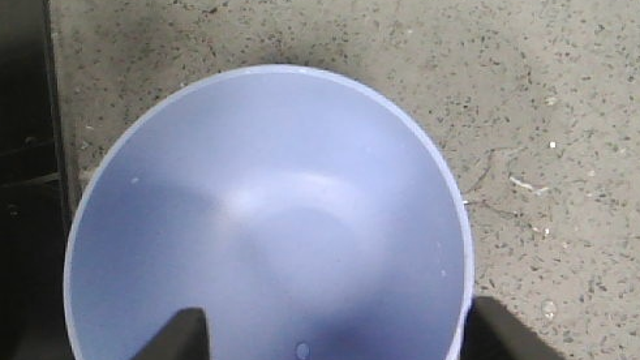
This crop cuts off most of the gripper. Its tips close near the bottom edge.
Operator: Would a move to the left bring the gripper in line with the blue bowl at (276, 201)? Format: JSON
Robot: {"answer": true}
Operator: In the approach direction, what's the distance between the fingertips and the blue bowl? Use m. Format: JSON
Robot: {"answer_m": 0.185}
